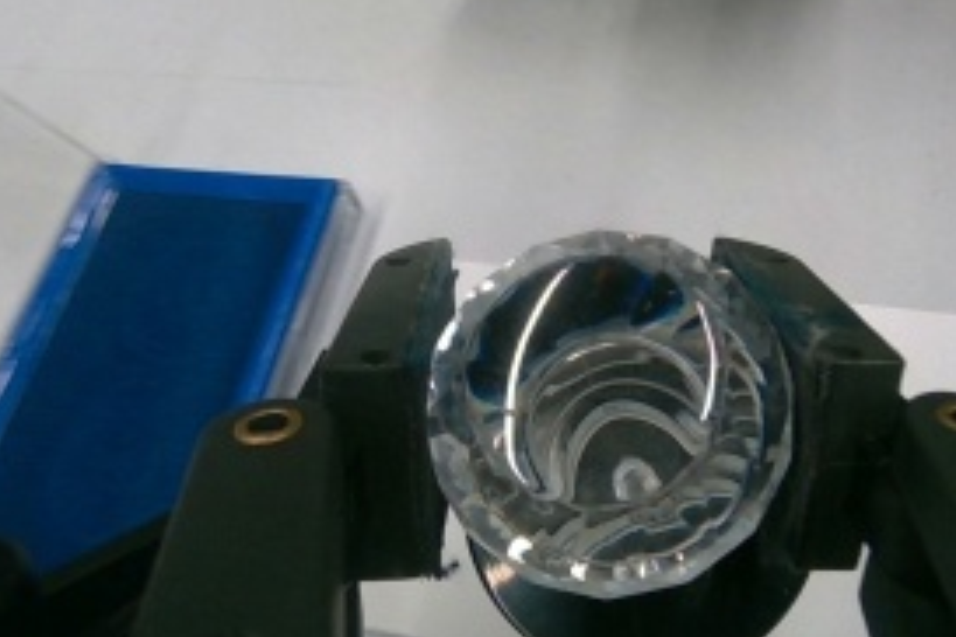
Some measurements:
Prompt: the round crystal knob seen at 611,376, width
In centimeters, please. Digits only.
Response: 4.1

Prompt: Quick one: depth of the round crystal knob seen at 611,376? In centimeters, please. Digits only.
Response: 9.1

